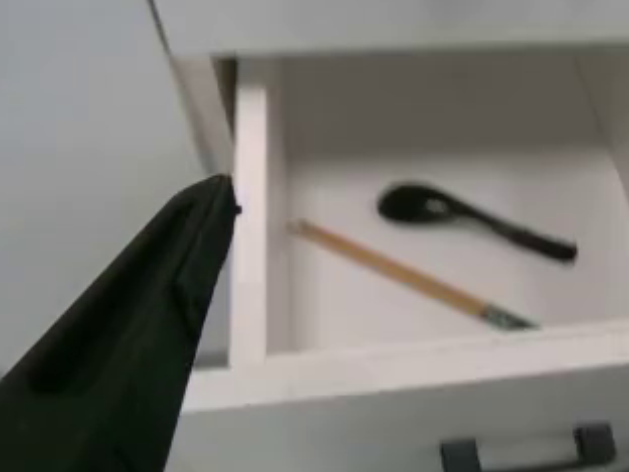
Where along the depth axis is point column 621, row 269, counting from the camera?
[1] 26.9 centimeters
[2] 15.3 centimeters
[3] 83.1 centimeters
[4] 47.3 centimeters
4
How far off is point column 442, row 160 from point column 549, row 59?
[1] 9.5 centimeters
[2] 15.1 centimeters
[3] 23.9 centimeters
2
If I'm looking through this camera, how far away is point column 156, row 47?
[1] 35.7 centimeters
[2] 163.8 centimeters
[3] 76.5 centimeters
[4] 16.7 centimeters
1
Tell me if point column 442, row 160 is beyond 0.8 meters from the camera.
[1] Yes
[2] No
2
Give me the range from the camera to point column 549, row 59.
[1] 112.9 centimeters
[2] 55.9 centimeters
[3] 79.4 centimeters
2
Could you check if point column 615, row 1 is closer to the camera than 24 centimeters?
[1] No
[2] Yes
1
